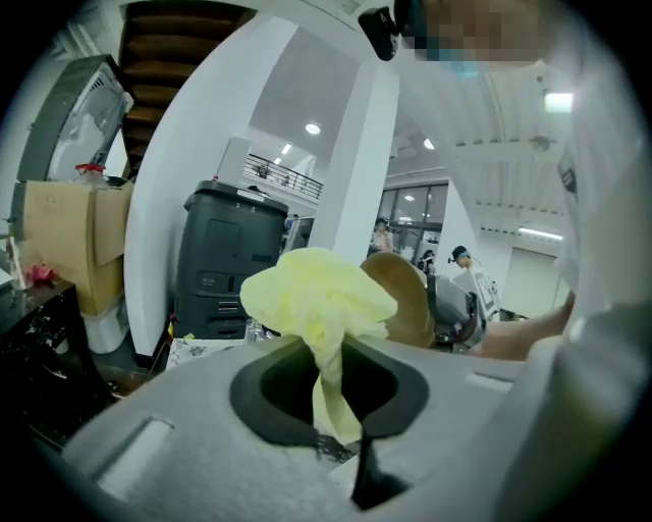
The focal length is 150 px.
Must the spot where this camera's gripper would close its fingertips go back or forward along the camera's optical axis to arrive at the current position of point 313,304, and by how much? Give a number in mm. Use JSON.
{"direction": "back", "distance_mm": 25}

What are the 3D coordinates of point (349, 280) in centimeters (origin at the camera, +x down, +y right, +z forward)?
(1.4, 1.5, 9.6)

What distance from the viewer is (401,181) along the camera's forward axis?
530.4 cm

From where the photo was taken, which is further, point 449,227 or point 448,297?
point 449,227

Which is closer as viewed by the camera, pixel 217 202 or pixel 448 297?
pixel 448 297

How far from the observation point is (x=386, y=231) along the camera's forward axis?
2488 millimetres

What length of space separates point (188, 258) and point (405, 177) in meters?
6.67

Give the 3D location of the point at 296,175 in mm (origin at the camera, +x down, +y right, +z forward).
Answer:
(-3142, -1092, 5391)

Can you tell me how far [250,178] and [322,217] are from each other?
4.91m

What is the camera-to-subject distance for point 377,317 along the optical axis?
9.3cm

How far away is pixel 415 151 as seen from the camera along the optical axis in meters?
4.25

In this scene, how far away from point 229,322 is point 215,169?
157.7 cm

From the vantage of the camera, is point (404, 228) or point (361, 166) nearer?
point (361, 166)

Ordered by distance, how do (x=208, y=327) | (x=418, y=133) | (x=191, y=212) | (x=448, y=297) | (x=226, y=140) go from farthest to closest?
(x=418, y=133)
(x=226, y=140)
(x=208, y=327)
(x=191, y=212)
(x=448, y=297)

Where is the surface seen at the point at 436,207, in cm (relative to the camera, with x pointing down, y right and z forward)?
(-173.1, 376.6, 442.8)

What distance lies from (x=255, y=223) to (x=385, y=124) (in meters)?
0.88

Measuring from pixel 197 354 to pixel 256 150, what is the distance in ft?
20.18

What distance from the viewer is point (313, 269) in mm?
96

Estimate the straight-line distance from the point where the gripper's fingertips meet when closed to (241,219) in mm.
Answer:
766

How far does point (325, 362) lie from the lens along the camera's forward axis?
78 millimetres

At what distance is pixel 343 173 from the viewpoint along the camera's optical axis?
644 millimetres

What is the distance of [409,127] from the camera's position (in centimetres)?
340.8

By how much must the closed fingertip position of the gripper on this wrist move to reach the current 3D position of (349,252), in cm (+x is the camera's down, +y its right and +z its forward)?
(-8.0, 10.1, 57.2)

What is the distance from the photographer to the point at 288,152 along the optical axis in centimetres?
506.3

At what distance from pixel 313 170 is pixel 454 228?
211.26 inches

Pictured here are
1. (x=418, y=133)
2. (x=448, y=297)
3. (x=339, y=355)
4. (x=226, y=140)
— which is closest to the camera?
(x=339, y=355)

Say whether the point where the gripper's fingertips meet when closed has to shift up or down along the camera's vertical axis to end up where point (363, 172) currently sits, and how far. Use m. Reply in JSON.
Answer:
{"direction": "up", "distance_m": 0.435}
